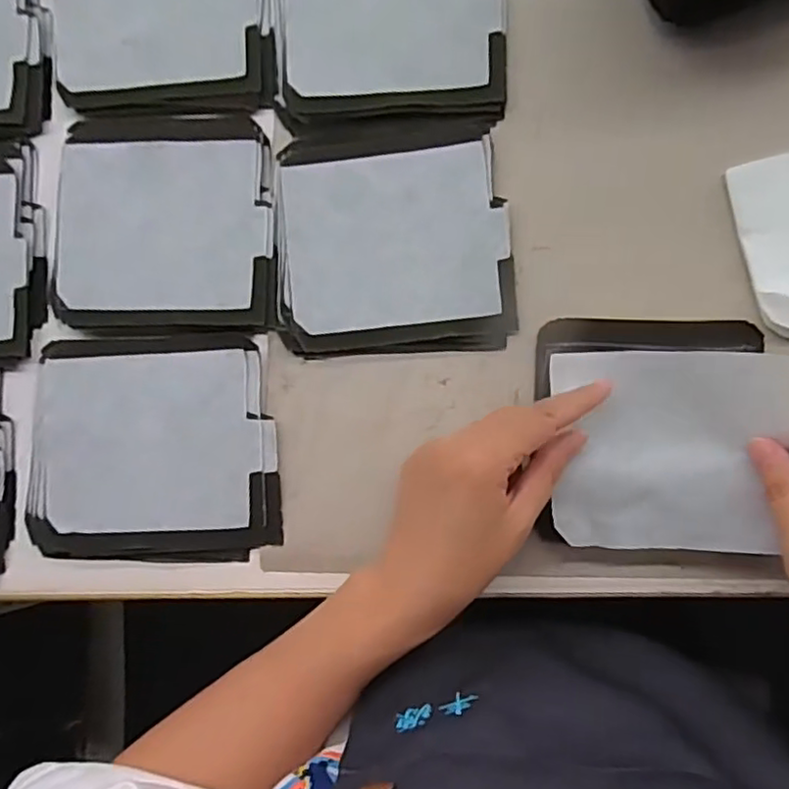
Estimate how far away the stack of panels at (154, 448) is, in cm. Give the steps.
Edge pixels: (31, 448), (277, 448)
Physical size ≈ 15.0 cm
Size in the image = 277 − 31 = 246 px
Focal length ≈ 640 px
Distance from the camera = focal length × physical size / size in the image = 640 × 15.0 / 246 = 39.0 cm
